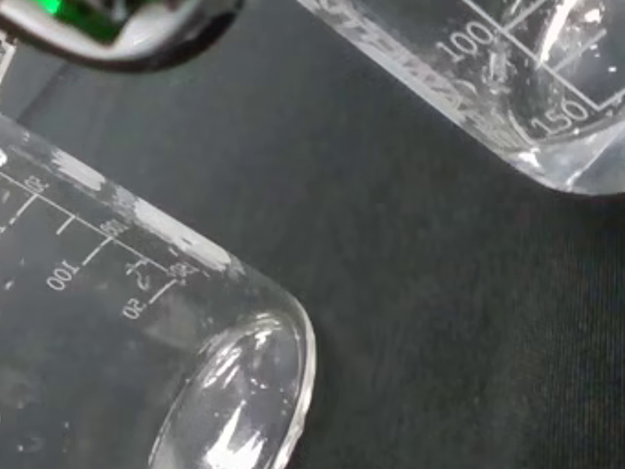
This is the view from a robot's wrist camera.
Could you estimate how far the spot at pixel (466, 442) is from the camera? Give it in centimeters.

About 15.8cm from the camera.

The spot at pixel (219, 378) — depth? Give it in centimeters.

Around 19.4cm.

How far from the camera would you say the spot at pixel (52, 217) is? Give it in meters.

Maybe 0.182m.

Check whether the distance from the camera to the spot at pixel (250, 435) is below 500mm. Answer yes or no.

Yes

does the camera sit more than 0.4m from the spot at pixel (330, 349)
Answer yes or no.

No

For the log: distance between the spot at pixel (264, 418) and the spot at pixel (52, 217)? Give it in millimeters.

Roughly 50mm in a straight line.

